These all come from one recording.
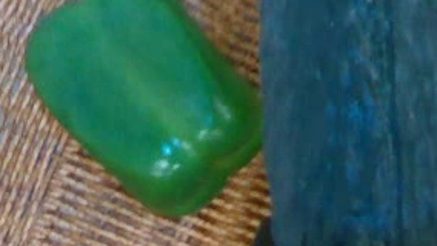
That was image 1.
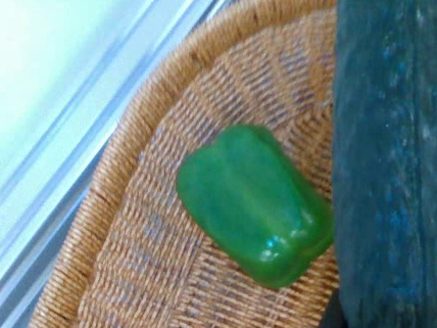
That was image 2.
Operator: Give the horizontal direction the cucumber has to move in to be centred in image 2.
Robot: Left
